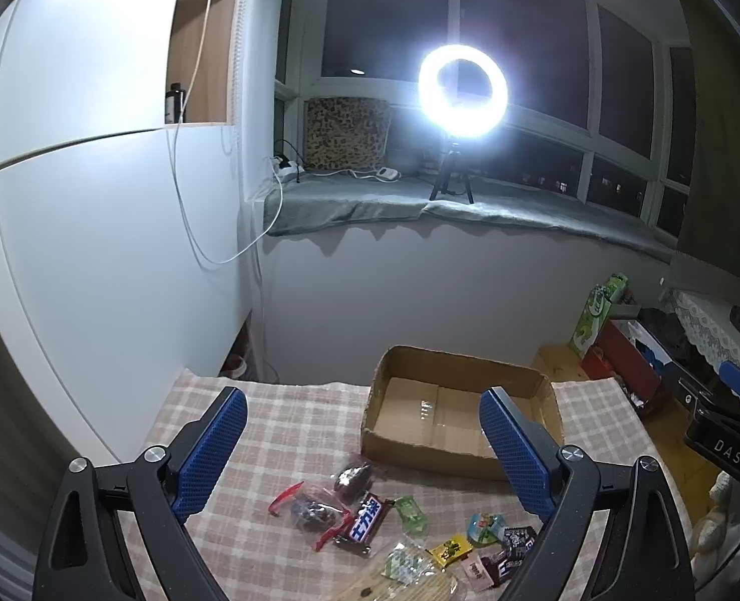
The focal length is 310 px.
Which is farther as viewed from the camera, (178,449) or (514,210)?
(514,210)

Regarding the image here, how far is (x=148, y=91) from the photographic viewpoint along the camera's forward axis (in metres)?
0.264

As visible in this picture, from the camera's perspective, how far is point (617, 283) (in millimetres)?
783

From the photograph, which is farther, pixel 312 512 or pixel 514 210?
pixel 514 210

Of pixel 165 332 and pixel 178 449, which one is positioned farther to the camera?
pixel 165 332

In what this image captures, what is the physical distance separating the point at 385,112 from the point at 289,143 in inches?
17.89

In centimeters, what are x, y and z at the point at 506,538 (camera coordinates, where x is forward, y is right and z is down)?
(24.0, 15.3, 26.2)

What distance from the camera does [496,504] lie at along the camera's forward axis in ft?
0.956

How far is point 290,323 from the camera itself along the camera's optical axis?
0.894 metres

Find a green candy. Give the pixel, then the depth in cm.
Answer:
(411,515), 27.8 cm

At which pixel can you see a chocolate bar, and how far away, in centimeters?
[366, 520], 26.3 centimeters

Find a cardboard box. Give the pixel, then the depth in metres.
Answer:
(464,412), 0.420 metres

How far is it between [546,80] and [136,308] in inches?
74.59

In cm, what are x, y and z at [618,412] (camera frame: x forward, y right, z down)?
(39.9, 45.6, 20.2)

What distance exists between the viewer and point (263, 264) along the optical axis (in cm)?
79.7

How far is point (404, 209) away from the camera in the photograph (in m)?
0.730

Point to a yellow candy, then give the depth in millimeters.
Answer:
(450, 550), 237 millimeters

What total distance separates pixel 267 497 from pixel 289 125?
1.397m

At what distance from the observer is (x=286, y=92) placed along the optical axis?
3.323ft

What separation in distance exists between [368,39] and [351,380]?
1.492m

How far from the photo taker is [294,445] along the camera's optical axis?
359mm
